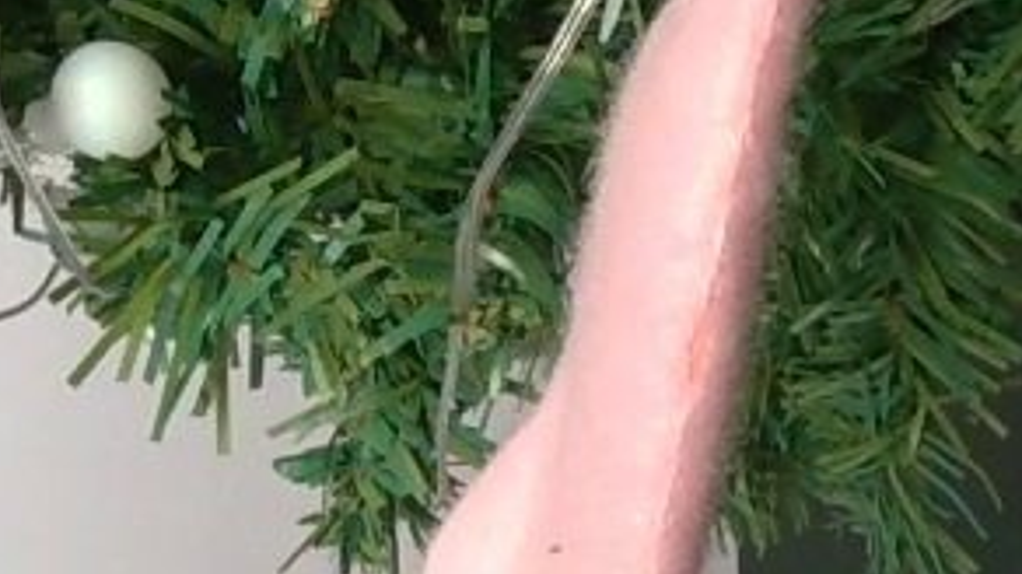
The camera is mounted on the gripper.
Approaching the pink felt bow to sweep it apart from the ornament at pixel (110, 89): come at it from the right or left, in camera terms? left
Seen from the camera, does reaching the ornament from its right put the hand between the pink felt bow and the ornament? yes
